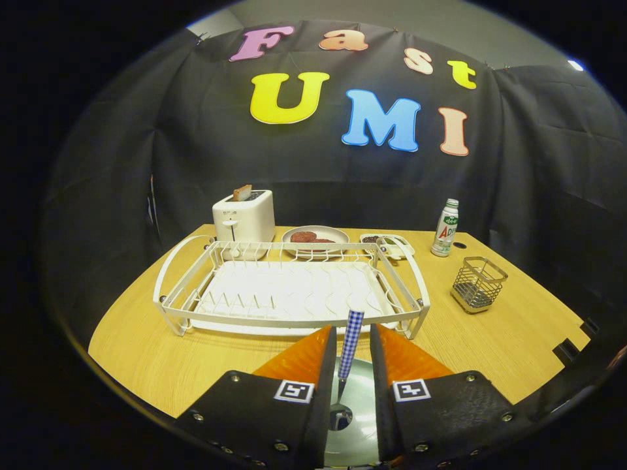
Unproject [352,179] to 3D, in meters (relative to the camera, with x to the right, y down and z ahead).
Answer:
(0.154, -0.268, 0.853)

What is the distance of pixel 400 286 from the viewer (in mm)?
334

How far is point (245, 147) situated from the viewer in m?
0.778

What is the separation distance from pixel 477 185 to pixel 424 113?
518mm

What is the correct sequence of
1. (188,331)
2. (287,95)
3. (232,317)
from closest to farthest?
(232,317), (188,331), (287,95)

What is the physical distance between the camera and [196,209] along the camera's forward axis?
0.847m

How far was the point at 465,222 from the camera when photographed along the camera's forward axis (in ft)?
3.060

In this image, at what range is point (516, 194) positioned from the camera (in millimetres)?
714

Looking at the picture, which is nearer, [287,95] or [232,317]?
[232,317]

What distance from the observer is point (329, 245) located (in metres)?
0.491

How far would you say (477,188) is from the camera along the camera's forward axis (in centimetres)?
86.7

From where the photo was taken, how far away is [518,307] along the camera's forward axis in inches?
11.82

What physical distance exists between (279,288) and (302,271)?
83 millimetres

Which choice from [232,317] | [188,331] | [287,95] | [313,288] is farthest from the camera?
[287,95]

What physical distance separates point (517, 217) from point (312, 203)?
1.040m

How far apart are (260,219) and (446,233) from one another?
0.528 meters

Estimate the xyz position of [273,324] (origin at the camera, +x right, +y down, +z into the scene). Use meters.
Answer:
(-0.059, 0.134, 0.259)

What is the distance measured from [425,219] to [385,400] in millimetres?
1027

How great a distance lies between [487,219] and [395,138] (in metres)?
0.735

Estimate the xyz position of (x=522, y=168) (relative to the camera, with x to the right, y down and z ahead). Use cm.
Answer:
(104.5, -43.4, 64.8)

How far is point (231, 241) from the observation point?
49.0cm

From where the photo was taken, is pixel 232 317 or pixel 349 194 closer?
pixel 232 317

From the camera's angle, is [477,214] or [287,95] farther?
[477,214]
